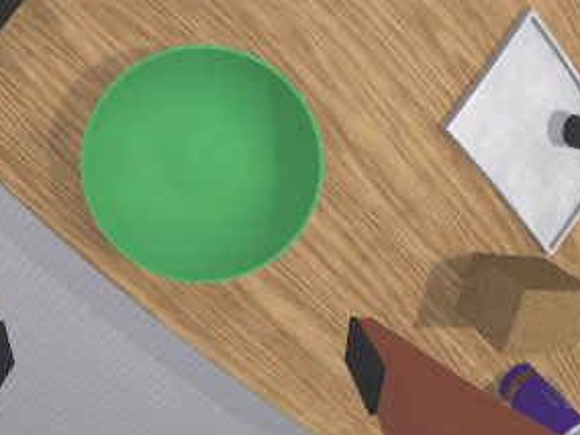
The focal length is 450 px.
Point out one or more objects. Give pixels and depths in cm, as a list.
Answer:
- box [523,303]: 35.5 cm
- bowl [201,164]: 36.2 cm
- can [542,403]: 43.1 cm
- tray [529,131]: 41.1 cm

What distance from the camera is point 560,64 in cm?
39.8

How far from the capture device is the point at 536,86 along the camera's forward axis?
1.310 ft

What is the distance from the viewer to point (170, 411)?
58.60 inches

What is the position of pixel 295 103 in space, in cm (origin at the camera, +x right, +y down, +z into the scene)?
(0.5, -8.3, 32.0)

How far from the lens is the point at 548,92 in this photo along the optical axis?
40.4 cm

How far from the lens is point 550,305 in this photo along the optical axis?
36.3 centimetres

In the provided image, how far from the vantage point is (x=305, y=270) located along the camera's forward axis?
0.41 m

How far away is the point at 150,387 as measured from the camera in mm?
1443

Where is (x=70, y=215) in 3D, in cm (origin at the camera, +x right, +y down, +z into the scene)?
(-19.0, -0.1, 35.7)

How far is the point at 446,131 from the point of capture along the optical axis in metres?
0.39
